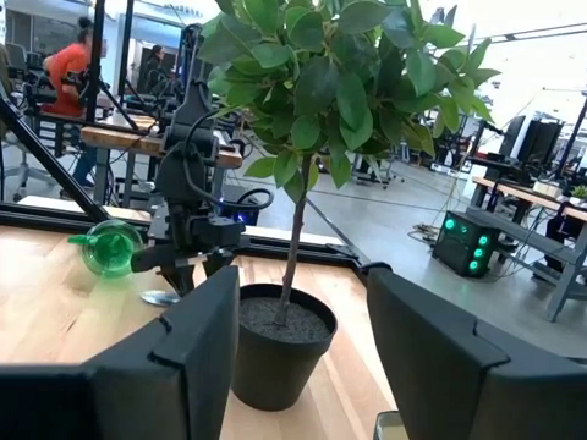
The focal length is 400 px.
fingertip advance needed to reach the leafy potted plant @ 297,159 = 0.198 m
